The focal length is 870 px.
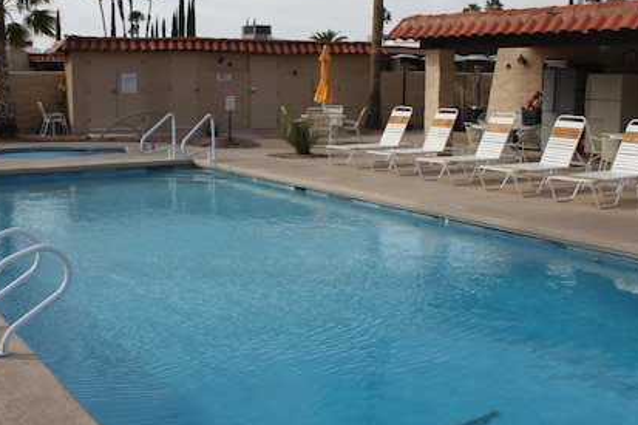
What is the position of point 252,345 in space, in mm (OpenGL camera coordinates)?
(-505, -1009, -6557)

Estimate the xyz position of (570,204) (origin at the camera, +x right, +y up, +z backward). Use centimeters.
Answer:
(319, 10, -1130)

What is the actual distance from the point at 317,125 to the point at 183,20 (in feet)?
116

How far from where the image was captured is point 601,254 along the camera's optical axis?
8.92m

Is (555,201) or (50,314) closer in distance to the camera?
(50,314)

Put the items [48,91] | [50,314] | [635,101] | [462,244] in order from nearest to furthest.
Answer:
[50,314] → [462,244] → [635,101] → [48,91]

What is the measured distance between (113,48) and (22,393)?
1932 centimetres

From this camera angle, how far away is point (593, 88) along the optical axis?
53.1 ft

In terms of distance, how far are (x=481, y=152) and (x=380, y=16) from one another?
35.5ft

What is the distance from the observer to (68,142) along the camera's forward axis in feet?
64.8

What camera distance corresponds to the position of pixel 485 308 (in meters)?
7.66

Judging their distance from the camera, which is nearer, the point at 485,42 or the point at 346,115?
the point at 485,42

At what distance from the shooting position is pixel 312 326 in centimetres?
701

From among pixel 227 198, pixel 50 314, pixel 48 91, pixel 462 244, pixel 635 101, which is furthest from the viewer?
pixel 48 91

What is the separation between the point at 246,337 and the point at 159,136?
16047 mm

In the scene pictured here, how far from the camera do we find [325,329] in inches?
273

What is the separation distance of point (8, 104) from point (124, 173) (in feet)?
21.4

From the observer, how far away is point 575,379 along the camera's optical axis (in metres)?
6.04

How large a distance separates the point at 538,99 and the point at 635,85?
73.7 inches

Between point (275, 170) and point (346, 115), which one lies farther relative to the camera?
point (346, 115)

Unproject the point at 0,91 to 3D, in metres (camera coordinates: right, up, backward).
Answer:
(-7.70, 2.92, -20.44)

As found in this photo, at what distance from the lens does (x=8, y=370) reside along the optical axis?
4.69 metres

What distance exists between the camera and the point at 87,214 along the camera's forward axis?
471 inches
